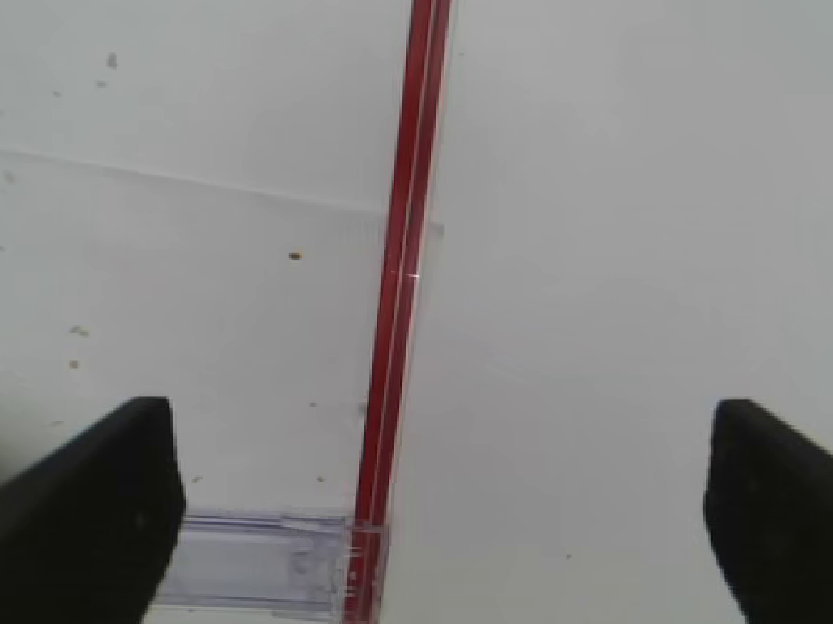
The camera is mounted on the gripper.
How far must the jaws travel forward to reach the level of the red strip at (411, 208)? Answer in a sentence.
The gripper's remaining advance to be level with the red strip at (411, 208) is 11.6 centimetres.
